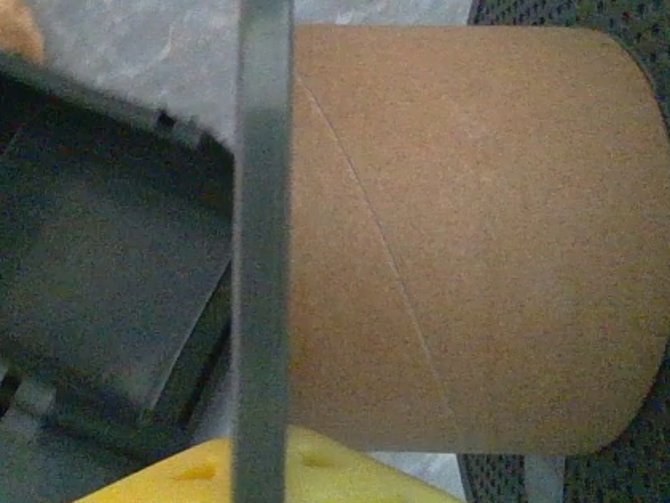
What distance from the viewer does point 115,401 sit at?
0.921ft

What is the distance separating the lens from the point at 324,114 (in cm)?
9.4

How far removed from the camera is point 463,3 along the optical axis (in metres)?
0.346

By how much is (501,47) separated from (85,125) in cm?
21.6

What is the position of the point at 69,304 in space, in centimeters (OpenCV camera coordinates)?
(-13.0, 2.6, 29.5)

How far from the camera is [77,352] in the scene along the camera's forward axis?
0.947ft

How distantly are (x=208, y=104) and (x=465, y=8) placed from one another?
149mm

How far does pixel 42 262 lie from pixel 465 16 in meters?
0.257

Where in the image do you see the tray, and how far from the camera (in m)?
(15, 246), 0.303 m

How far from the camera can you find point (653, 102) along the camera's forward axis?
0.314ft

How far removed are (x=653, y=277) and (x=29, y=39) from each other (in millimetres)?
319

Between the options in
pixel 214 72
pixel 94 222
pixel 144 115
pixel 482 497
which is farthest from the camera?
pixel 214 72

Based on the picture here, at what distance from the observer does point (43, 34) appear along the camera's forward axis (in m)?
0.344

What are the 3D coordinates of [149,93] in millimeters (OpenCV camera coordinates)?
(-102, -87, 332)

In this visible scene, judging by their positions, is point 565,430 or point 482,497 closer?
point 565,430

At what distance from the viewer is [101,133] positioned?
26.8cm

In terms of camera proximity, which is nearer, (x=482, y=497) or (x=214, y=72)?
(x=482, y=497)

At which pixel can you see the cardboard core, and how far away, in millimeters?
(477, 246), 91 millimeters

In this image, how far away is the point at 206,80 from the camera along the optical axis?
1.093ft
